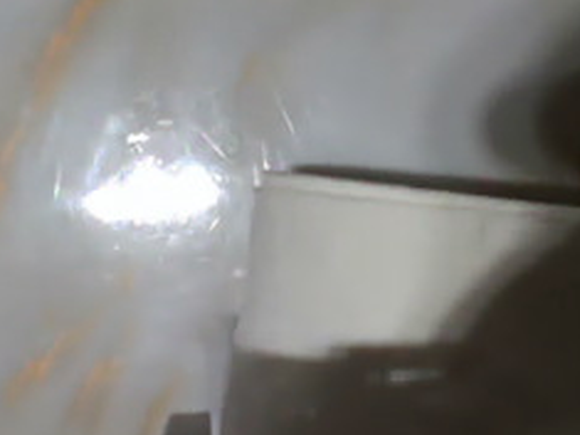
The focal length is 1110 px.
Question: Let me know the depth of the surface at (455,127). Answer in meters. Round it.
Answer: About 0.32 m.

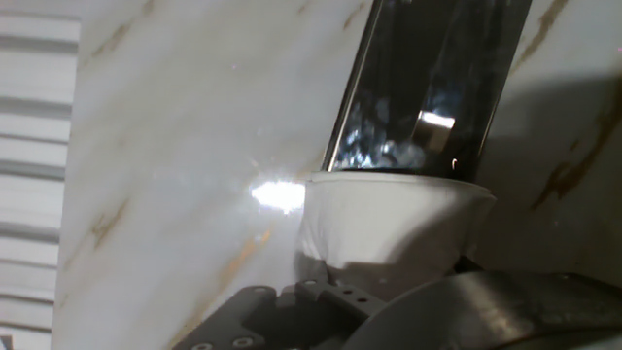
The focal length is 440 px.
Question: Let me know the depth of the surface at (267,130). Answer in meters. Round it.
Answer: About 0.32 m.

